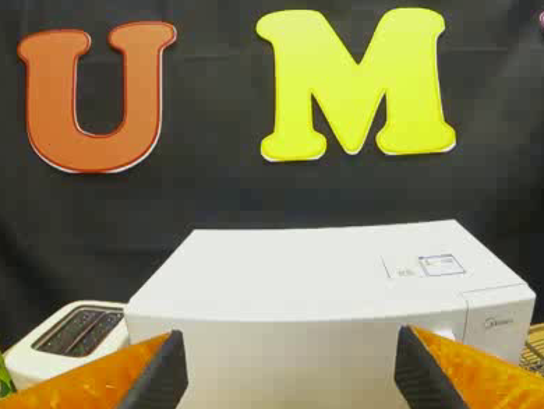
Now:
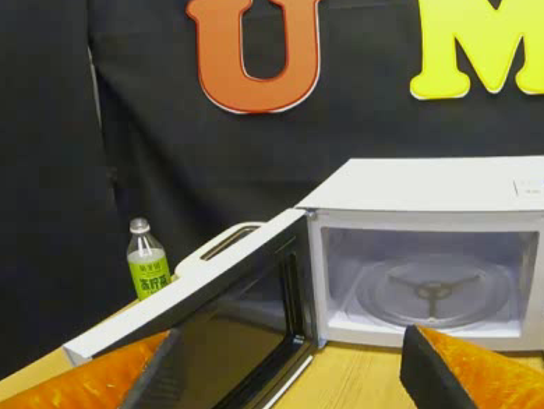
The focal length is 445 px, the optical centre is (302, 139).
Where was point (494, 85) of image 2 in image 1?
[352, 146]
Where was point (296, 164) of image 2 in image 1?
[135, 230]
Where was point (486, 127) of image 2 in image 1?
[342, 190]
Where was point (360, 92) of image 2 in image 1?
[205, 152]
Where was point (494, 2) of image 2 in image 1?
[356, 55]
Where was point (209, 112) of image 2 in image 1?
[38, 169]
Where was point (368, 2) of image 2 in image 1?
[219, 51]
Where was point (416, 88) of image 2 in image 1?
[267, 149]
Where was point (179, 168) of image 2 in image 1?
[5, 232]
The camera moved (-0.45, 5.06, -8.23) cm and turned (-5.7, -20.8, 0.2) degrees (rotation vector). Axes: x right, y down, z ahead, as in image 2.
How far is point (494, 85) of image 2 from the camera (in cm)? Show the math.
Match in image 1: (352, 146)
Lens distortion: too large to triangulate
Depth: about 74.7 cm
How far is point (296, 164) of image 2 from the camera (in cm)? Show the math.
Match in image 1: (135, 230)
Lens distortion: too large to triangulate
Depth: about 85.4 cm
